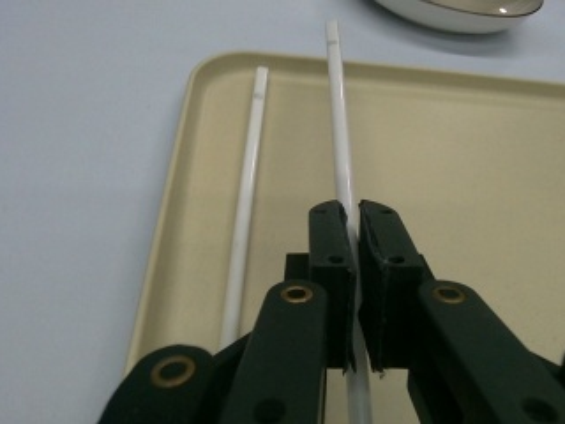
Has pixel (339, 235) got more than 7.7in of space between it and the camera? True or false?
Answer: false
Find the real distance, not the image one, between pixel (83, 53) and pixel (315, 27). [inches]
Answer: Around 6.5in, point to point.
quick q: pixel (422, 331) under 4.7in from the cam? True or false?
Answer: true
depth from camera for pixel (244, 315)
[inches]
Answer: 5.5in, roughly.
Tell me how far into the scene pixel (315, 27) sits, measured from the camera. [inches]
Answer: 11.8in from the camera.
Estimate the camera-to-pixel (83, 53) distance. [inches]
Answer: Roughly 9.4in from the viewpoint.
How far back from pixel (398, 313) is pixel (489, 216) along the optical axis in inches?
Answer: That's about 4.3in.
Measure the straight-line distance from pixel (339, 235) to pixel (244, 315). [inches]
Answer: 2.7in
